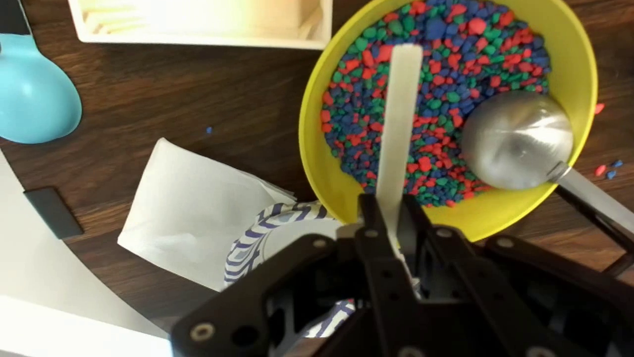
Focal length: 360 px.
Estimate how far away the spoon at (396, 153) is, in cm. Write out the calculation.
True span ≈ 1.2 cm
Edge pixels: (380, 152), (408, 155)
Apparent span = √((408 − 380)² + (155 − 152)²) = 28 px
Distance = focal length × true span ÷ apparent span = 360 × 1.2 ÷ 28 = 15.4 cm
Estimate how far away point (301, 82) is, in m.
0.266
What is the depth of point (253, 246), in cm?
28.9
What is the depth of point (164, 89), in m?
0.264
